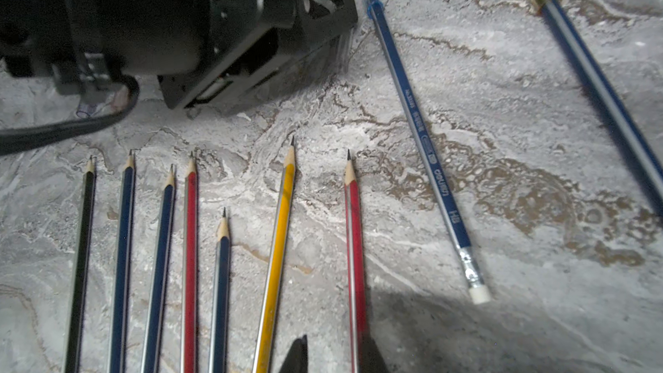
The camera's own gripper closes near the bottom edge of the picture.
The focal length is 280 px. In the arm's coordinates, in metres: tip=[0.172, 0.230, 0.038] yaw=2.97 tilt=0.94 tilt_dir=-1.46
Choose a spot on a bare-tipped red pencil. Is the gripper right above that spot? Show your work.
Bare-tipped red pencil: at (358, 327)
Going straight down, the gripper lands at: (362, 350)
Offset right in the picture ≈ -0.001 m
Offset up in the picture ≈ 0.008 m
Picture right, in the arm's axes = (cos(yaw), sin(yaw)) = (cos(2.97), sin(2.97)) = (-0.985, 0.171)
Picture up, in the arm's axes = (-sin(yaw), cos(yaw)) = (-0.171, -0.985)
Move = offset right * picture right + offset up * picture up = -0.001 * (-0.985, 0.171) + 0.008 * (-0.171, -0.985) = (0.000, -0.008) m
New position = tip + move = (0.172, 0.230) + (0.000, -0.008) = (0.172, 0.222) m
Length of the move = sqrt(0.000^2 + (-0.008)^2) = 0.008 m
Lined up (within 0.02 m)? 0.008 < 0.02, so yes
